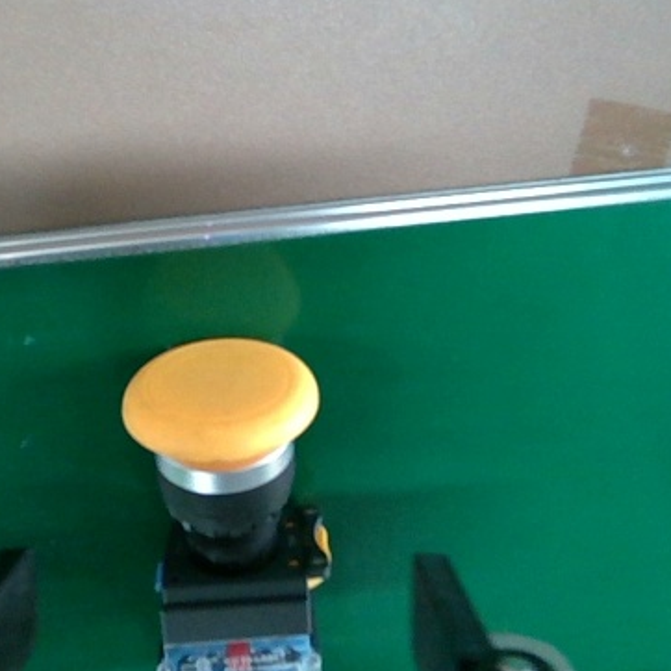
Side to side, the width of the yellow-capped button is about 4 centimetres.
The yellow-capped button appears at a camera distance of 15 centimetres.
